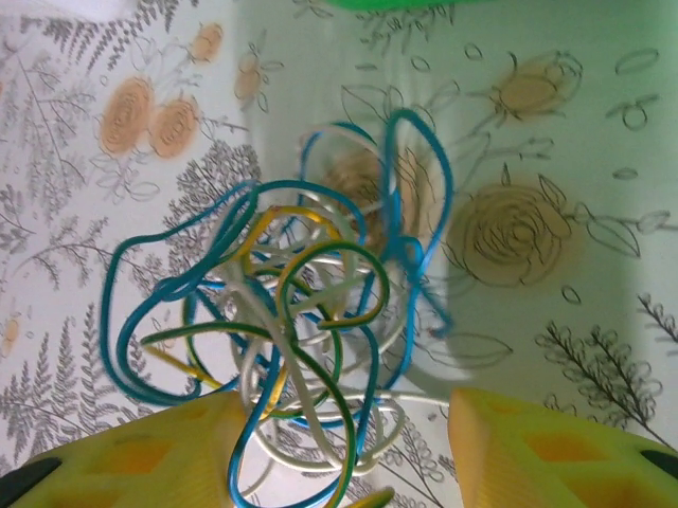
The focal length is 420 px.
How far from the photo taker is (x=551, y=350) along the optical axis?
0.306 ft

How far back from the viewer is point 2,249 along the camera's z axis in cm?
24.1

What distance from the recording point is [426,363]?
10.7cm

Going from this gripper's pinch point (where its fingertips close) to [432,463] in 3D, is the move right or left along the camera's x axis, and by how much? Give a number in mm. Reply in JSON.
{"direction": "right", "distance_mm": 21}

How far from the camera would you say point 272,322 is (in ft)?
0.290

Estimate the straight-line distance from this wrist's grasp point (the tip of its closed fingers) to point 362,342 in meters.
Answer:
0.026

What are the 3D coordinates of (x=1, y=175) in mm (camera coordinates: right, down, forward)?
(-217, -50, 261)

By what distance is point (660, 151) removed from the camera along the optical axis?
0.295 feet

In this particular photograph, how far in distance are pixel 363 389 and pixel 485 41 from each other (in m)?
0.103

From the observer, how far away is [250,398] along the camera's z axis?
0.094 meters

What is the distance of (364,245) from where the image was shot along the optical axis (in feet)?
0.399

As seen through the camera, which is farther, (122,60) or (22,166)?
(22,166)

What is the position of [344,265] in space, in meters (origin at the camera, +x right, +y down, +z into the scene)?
(0.001, 0.003, 0.108)

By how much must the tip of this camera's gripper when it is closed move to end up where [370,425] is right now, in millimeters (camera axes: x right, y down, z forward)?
(6, 11, 18)

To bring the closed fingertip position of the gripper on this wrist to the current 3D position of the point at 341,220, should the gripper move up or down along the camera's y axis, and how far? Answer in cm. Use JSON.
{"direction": "up", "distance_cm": 4.5}

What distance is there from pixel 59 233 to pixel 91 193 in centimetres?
3.0

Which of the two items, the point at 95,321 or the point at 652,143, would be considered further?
the point at 95,321

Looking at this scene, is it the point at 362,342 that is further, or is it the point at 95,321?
the point at 95,321

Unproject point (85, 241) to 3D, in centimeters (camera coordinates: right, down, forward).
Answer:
(-12.4, -0.6, 19.7)

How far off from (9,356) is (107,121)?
0.133 meters

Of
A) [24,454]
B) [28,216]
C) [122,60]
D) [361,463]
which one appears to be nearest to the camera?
[361,463]

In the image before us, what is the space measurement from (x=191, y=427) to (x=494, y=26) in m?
0.124

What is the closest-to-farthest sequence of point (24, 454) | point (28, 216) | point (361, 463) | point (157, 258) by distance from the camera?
1. point (361, 463)
2. point (157, 258)
3. point (24, 454)
4. point (28, 216)

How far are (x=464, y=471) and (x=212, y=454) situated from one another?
0.167 ft

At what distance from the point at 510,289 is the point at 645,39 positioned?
0.066 metres

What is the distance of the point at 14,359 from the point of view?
21.1cm

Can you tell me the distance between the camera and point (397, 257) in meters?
0.116
